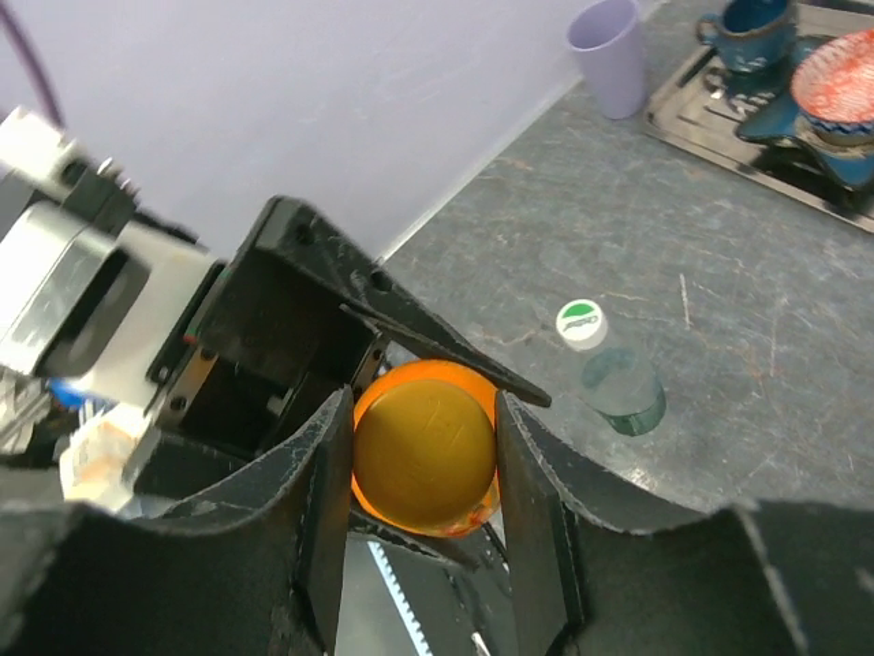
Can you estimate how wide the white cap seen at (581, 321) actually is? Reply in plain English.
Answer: Edge to edge, the white cap seen at (581, 321) spans 31 millimetres.
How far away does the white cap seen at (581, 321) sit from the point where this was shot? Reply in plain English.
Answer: The range from the camera to the white cap seen at (581, 321) is 360 millimetres.
